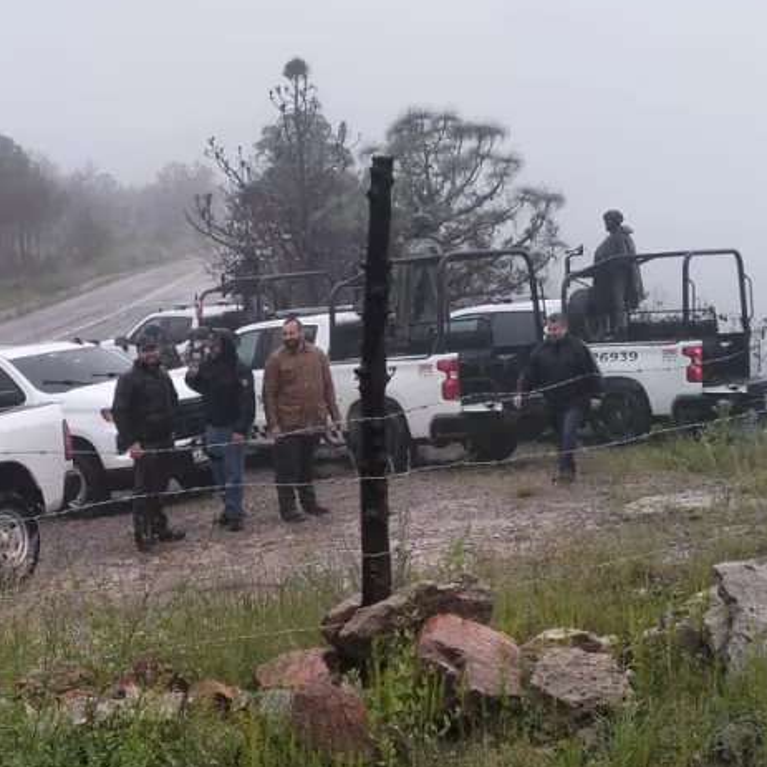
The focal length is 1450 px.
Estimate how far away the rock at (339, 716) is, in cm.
482.0
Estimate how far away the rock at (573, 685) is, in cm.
513.7
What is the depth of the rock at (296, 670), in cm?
544.1
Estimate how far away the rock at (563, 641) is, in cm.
570.3
